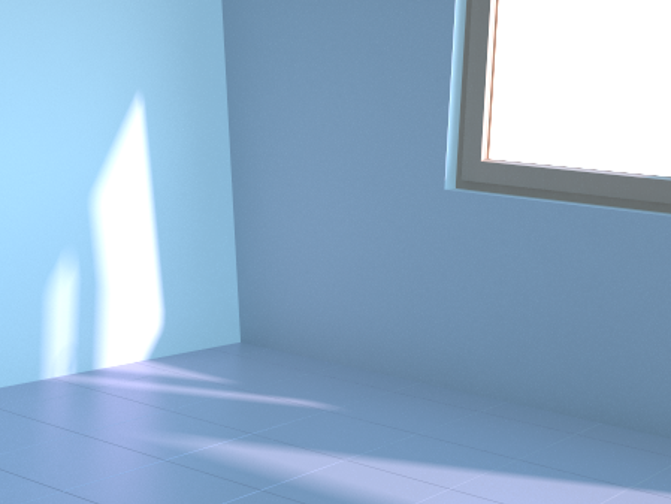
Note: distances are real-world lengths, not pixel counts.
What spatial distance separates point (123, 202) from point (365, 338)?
3.41 feet

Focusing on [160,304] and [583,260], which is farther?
[160,304]

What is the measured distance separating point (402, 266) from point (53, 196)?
1293 millimetres

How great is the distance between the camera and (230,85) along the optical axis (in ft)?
17.4

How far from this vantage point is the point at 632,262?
14.3 ft

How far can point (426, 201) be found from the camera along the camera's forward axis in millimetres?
4809

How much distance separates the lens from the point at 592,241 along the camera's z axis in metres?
4.44

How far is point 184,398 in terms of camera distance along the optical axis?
448cm

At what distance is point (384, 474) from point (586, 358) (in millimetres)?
1022

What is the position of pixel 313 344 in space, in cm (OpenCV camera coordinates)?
(-9, 36, 517)

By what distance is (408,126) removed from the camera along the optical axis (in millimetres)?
4823

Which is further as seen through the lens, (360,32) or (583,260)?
(360,32)

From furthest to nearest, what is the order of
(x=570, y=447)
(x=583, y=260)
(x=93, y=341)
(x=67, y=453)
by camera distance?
(x=93, y=341) → (x=583, y=260) → (x=570, y=447) → (x=67, y=453)

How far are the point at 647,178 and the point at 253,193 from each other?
1630 millimetres

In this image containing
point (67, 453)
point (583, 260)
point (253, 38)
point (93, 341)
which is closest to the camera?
point (67, 453)

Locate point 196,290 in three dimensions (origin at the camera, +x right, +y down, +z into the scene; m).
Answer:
(-0.54, 0.15, 5.17)

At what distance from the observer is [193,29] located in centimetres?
516

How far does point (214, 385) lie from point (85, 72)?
1202 mm

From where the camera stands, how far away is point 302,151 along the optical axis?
512cm

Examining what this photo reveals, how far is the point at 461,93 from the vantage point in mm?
4769

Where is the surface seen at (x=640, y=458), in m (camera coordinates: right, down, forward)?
(0.92, 0.62, 4.11)

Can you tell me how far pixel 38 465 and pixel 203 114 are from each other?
1.92 meters

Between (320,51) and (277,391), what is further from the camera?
(320,51)
